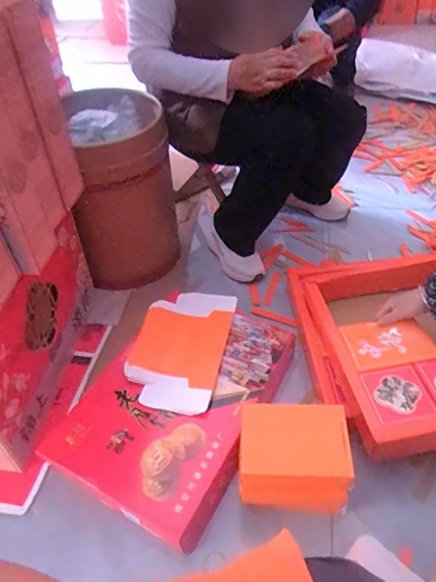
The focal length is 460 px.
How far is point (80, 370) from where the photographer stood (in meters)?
1.073

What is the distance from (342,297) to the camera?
3.334 feet

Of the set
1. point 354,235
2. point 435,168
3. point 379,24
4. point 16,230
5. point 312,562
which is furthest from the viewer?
point 379,24

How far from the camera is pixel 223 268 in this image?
1206 mm

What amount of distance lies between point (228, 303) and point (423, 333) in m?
0.404

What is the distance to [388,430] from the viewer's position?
751mm

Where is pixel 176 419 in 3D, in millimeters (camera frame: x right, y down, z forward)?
(-77, 239, 853)

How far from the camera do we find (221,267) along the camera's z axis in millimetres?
1207

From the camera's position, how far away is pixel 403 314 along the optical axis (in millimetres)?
902

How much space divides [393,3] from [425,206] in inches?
49.49

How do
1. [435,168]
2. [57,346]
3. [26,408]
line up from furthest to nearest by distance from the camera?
1. [435,168]
2. [57,346]
3. [26,408]

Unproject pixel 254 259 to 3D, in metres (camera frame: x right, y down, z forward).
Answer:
(0.093, -0.081, 1.193)

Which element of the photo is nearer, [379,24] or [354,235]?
[354,235]

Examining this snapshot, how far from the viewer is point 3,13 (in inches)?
21.79

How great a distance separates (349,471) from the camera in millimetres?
680

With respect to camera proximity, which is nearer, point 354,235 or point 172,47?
point 172,47

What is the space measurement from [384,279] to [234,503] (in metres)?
0.556

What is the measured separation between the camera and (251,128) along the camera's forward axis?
39.98 inches

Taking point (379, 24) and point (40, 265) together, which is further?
point (379, 24)

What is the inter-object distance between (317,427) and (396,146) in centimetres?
117.0

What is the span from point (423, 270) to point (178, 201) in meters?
0.716

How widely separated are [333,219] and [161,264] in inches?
19.64

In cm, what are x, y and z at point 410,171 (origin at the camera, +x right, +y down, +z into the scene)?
(61.0, -37.7, 145.7)
